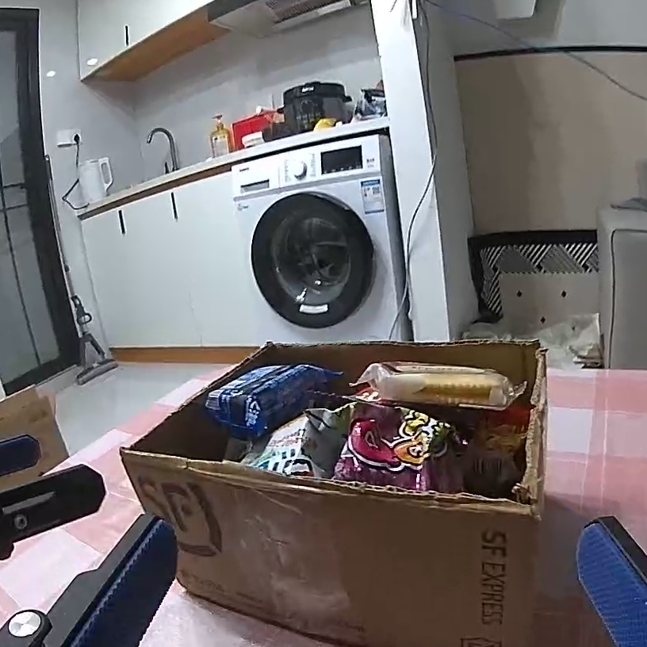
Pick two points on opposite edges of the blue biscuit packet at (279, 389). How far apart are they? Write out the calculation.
Actual size ~ 7.2 cm
Edge pixels: (219, 423), (320, 368)
Size in the image = sqrt((320 - 219)**2 + (423 - 368)**2) = 115 px
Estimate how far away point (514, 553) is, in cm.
16.4
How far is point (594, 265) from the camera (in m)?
2.011
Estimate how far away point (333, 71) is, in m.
2.047
